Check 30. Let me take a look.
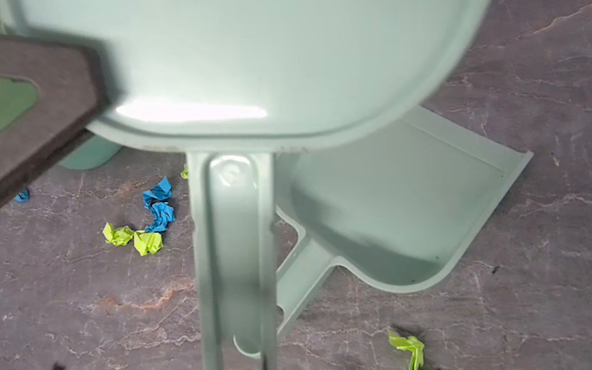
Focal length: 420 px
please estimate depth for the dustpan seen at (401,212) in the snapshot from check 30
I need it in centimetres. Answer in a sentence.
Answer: It's roughly 30.6 cm from the lens.
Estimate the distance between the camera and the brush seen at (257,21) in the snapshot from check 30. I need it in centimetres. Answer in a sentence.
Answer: I'd estimate 9.3 cm.
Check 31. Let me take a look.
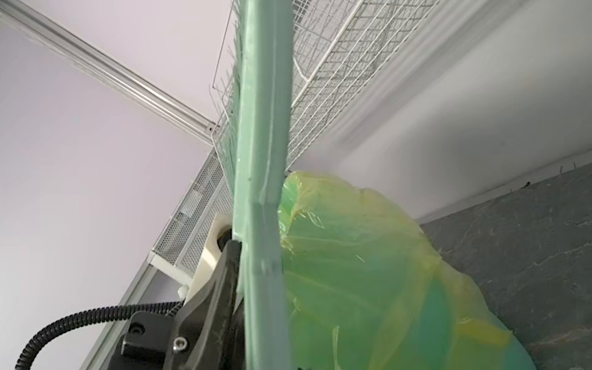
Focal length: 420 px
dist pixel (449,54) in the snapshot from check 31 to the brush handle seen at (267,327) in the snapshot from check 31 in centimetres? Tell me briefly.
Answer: roughly 47.8 cm
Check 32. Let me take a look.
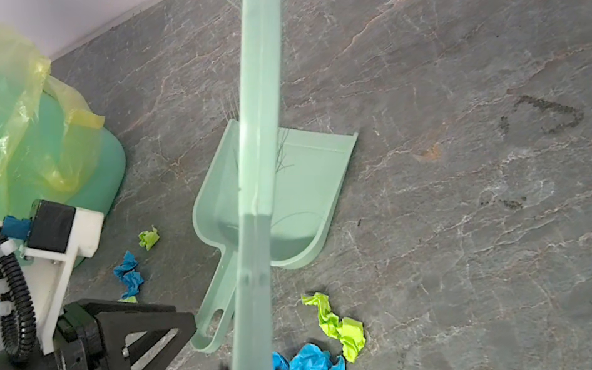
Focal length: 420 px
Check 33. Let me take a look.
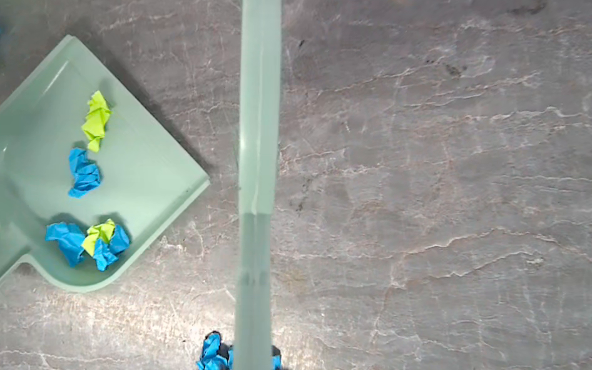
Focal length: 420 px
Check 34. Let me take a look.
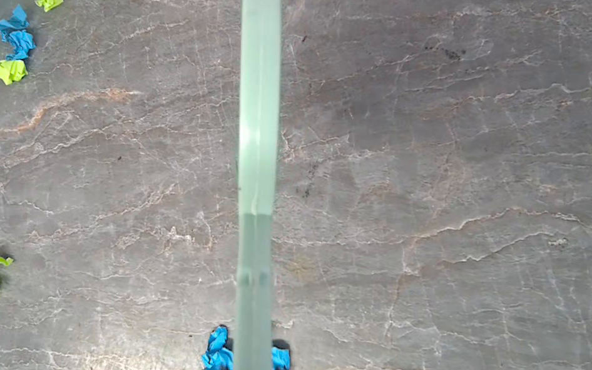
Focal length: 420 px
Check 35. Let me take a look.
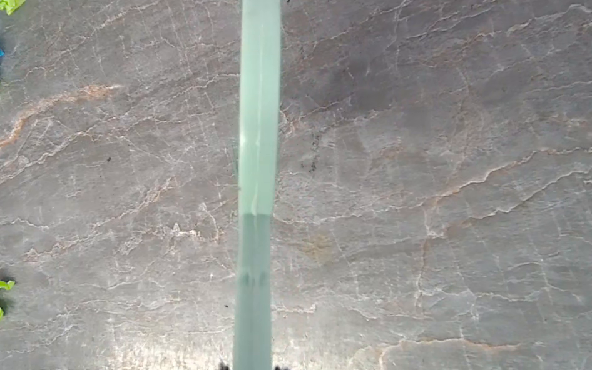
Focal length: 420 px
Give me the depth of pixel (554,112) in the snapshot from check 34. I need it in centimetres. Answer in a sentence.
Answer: Pixel (554,112) in the snapshot from check 34 sits about 30.8 cm away.
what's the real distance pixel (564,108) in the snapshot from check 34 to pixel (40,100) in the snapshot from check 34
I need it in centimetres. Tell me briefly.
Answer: Roughly 41.2 cm.
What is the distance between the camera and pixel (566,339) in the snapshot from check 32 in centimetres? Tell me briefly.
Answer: Roughly 28.3 cm from the viewpoint.
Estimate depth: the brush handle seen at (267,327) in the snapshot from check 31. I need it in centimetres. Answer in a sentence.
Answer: It's 8.8 cm away.
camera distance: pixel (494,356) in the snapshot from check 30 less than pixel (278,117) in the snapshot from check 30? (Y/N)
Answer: N
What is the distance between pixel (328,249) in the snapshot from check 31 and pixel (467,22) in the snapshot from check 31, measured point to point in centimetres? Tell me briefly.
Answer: roughly 28.6 cm
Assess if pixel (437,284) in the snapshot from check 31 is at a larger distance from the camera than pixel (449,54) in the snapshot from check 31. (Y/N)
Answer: N
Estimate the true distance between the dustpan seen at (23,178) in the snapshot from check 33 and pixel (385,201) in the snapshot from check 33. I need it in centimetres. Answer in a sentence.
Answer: It comes to 28.2 cm.
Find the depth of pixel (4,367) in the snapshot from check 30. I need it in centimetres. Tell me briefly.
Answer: Around 38.1 cm.
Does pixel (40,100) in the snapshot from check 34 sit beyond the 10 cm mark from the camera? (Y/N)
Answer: Y
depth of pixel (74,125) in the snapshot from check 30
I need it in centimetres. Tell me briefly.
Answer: Somewhere near 9.9 cm.
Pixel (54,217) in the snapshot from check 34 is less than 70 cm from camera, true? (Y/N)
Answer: Y
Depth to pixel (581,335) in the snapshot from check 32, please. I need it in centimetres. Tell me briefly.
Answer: 28.0 cm or so.
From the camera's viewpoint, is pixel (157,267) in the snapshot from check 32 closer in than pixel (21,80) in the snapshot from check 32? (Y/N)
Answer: N
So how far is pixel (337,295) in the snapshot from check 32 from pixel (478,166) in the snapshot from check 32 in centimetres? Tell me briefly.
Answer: Somewhere around 14.1 cm.
